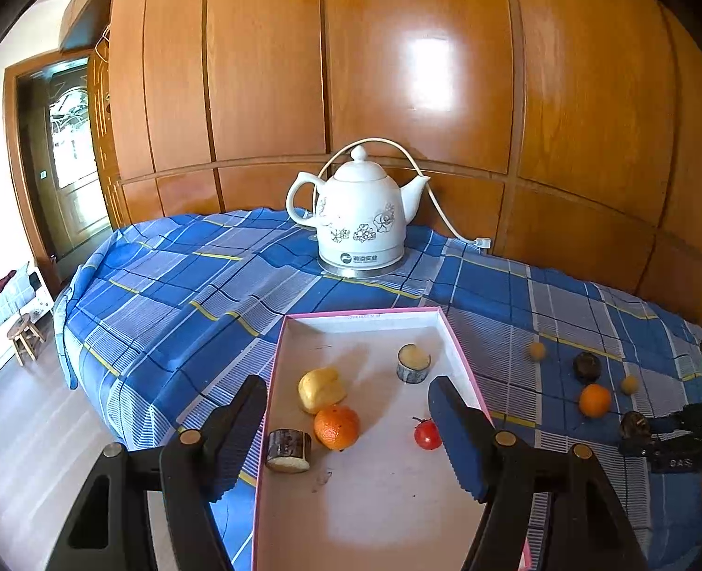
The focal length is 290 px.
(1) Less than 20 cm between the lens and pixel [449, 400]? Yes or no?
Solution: yes
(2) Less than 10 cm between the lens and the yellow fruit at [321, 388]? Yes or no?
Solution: no
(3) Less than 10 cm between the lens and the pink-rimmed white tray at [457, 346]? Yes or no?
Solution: no
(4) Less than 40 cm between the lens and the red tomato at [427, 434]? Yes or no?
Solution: yes
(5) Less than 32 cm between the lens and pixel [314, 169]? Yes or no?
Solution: no
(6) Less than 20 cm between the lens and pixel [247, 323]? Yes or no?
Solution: no
